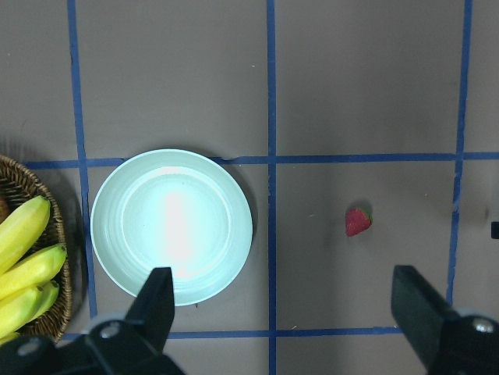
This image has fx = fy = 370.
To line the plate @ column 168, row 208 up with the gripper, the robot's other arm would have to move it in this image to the right.
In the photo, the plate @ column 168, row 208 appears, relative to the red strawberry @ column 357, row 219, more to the left.
